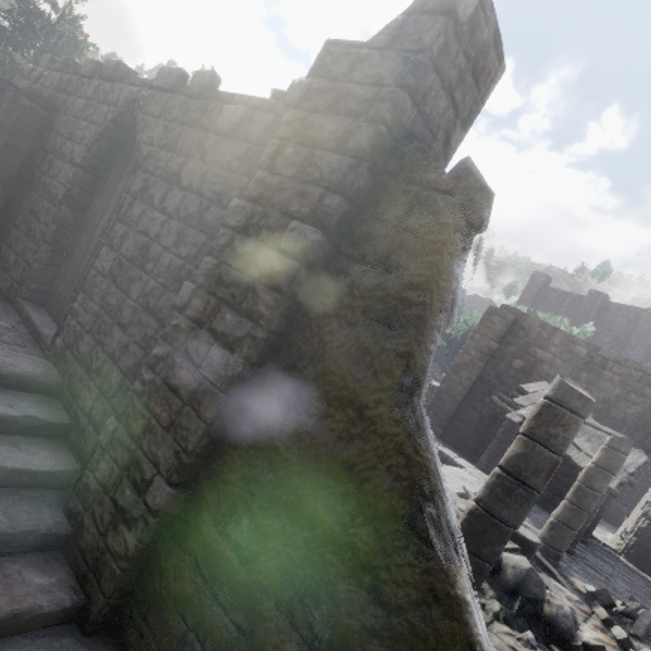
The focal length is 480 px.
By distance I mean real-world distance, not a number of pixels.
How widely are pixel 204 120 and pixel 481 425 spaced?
19.9 meters

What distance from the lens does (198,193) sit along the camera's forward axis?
6079mm

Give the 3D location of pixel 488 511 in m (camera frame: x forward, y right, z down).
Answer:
(5.99, 1.89, 2.20)

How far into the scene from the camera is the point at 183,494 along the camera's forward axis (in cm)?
467

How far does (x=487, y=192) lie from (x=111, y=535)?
4942 millimetres

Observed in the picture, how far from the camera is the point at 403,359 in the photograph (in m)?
3.97

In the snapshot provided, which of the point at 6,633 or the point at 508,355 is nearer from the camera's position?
the point at 6,633

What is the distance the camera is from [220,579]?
14.0 feet

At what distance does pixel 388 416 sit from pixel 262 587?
71.6 inches

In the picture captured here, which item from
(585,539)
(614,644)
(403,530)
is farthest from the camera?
(585,539)

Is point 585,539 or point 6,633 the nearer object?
point 6,633

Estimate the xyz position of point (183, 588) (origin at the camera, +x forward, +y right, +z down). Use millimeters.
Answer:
(4455, -1369, 2510)

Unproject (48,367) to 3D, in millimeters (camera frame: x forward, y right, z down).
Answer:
(6774, -4190, 629)

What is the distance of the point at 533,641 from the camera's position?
23.5 feet

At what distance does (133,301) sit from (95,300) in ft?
3.37

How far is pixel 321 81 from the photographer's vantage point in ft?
16.3

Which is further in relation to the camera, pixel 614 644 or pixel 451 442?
pixel 451 442

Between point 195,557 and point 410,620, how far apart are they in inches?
85.6

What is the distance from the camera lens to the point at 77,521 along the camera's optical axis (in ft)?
16.8

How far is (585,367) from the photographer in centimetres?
2138

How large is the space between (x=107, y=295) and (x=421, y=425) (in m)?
4.81

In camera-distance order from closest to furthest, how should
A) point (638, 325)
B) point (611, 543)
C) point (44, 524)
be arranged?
point (44, 524), point (611, 543), point (638, 325)

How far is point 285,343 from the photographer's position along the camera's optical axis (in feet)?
15.4
